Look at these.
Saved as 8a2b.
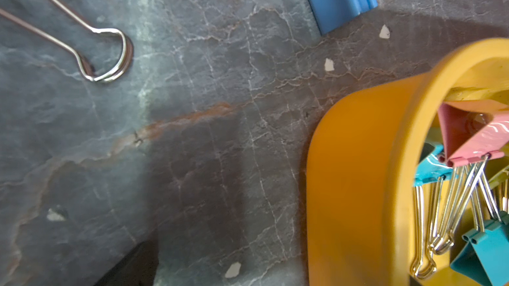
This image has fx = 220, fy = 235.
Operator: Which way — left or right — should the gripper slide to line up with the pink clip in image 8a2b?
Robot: right
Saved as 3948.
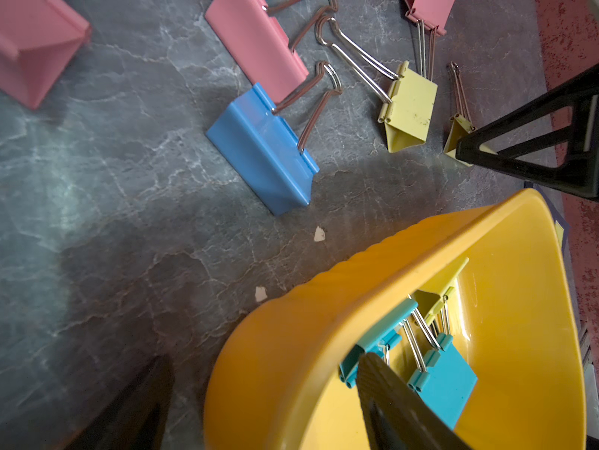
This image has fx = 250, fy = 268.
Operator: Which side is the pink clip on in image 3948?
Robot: left
